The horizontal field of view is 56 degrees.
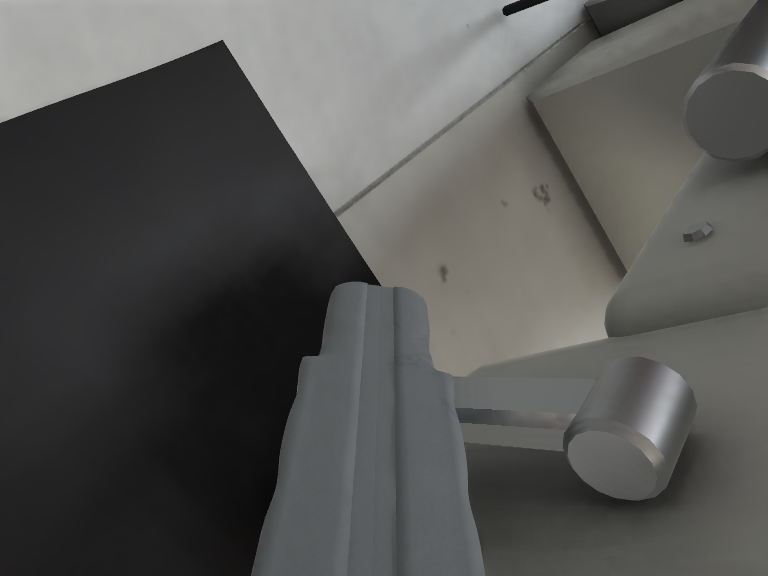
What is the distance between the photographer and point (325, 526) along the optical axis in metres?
0.089

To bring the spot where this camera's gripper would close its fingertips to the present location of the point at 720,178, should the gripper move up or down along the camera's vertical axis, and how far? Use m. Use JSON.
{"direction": "up", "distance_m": 0.039}

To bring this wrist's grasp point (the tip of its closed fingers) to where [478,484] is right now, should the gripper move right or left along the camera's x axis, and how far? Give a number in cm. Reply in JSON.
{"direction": "right", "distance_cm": 2.3}

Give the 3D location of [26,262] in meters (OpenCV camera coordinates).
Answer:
(-0.114, -0.008, 0.230)

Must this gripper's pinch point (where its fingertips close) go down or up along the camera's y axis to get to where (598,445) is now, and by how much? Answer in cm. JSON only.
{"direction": "down", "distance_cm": 1.9}

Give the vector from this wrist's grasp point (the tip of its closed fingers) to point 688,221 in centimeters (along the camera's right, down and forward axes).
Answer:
(8.5, -2.5, 3.0)

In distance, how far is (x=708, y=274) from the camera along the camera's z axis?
6.55 inches

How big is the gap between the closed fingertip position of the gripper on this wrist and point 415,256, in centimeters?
18.3

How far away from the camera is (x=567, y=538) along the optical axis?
0.126 m

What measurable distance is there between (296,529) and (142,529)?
0.550ft

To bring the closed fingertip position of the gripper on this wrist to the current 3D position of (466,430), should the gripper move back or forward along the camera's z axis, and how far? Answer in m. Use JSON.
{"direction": "back", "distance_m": 0.027}

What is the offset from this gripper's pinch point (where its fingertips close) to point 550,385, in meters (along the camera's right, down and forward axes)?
(0.033, 0.011, -0.032)

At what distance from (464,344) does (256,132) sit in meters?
0.142

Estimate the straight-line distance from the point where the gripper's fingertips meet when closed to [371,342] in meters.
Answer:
0.030

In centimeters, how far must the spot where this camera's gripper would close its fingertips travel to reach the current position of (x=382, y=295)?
1.1

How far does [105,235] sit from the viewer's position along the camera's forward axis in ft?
0.817

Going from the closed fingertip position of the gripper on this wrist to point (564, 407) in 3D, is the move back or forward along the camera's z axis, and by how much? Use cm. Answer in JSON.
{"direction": "back", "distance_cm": 4.0}

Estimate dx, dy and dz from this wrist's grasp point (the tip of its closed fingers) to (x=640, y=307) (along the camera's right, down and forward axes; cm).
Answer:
(6.5, -0.2, 0.9)

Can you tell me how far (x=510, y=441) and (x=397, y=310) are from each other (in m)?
0.036

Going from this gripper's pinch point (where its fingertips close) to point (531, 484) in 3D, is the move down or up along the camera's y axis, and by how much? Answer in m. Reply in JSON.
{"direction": "down", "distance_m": 0.033}
